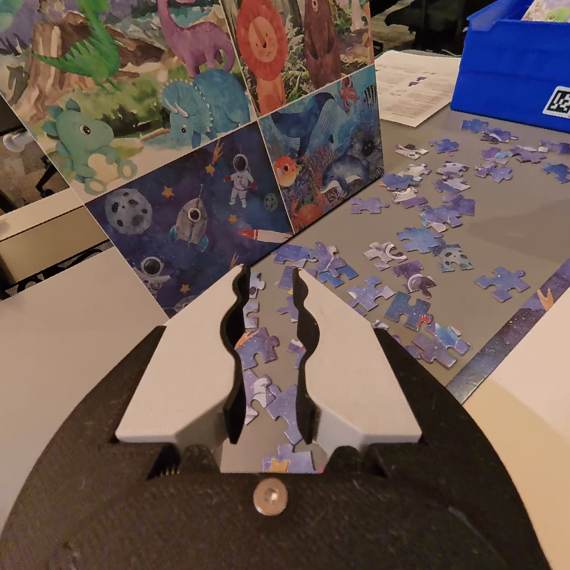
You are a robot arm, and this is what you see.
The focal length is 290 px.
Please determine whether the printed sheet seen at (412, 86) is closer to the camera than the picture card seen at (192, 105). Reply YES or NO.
NO
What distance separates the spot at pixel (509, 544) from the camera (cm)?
5 centimeters
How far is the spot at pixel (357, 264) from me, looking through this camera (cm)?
28 centimeters
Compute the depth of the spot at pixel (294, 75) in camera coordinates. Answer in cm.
26 centimeters
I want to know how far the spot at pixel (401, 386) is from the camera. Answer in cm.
7 centimeters
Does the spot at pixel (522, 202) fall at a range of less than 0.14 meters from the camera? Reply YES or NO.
NO
